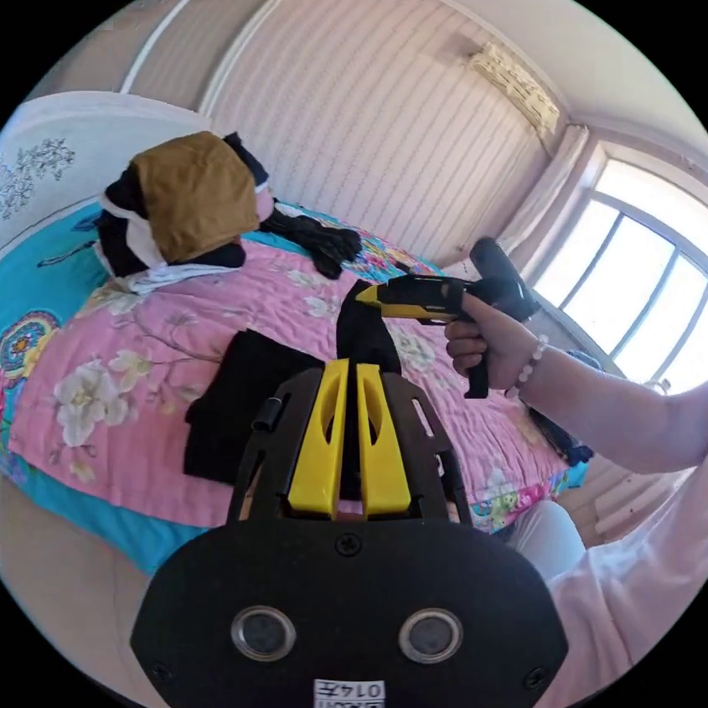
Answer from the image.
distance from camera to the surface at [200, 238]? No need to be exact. 36 centimetres
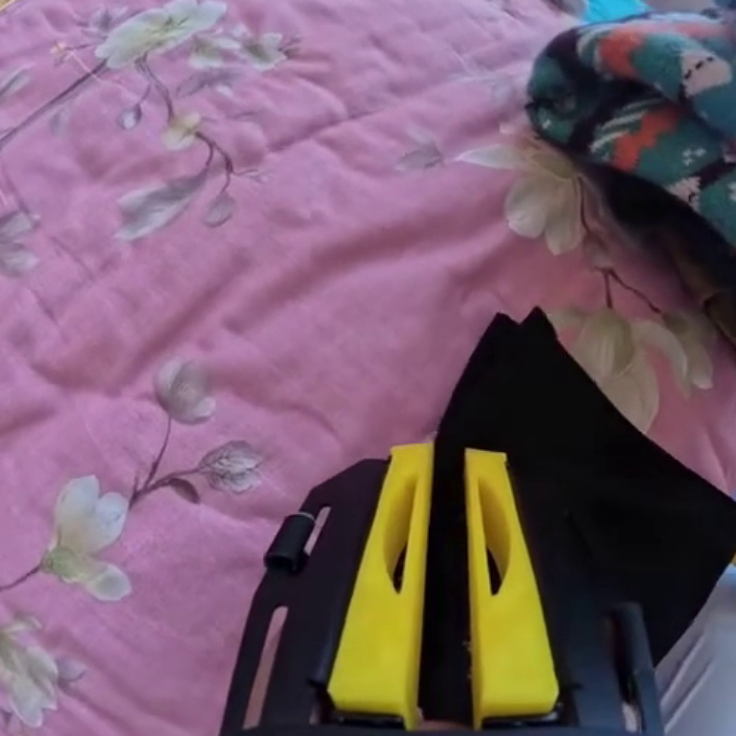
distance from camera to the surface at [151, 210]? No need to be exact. 24 centimetres
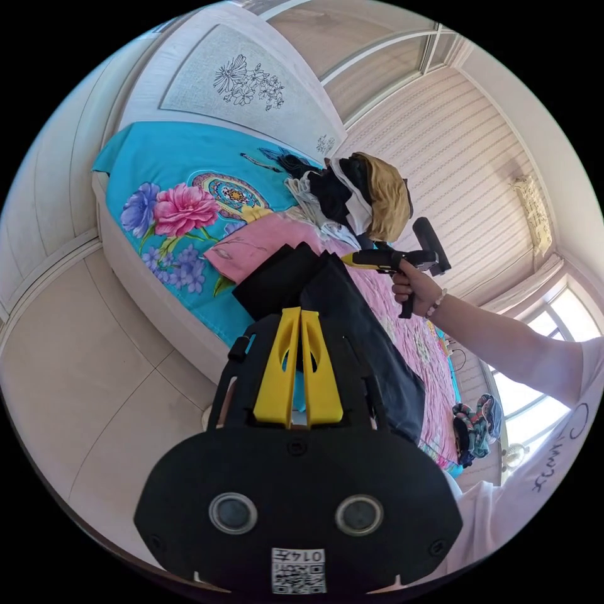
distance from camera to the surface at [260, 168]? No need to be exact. 56 centimetres
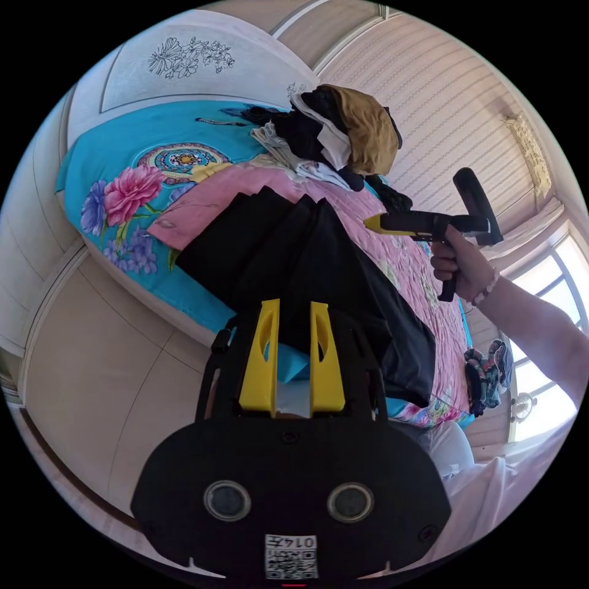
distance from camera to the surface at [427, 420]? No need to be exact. 48 centimetres
